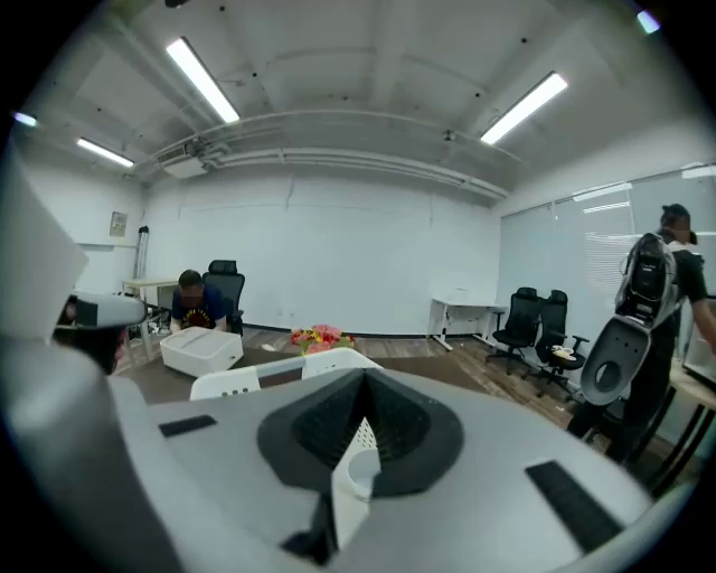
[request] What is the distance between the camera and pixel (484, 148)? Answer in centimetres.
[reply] roughly 208.3 centimetres
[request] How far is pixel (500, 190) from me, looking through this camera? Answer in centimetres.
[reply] roughly 218.1 centimetres
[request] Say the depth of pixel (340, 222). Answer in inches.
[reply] roughly 102.0 inches
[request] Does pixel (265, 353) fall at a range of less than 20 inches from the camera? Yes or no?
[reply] no
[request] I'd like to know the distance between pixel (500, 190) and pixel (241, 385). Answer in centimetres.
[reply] roughly 360.9 centimetres
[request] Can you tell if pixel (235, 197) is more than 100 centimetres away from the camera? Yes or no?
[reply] yes
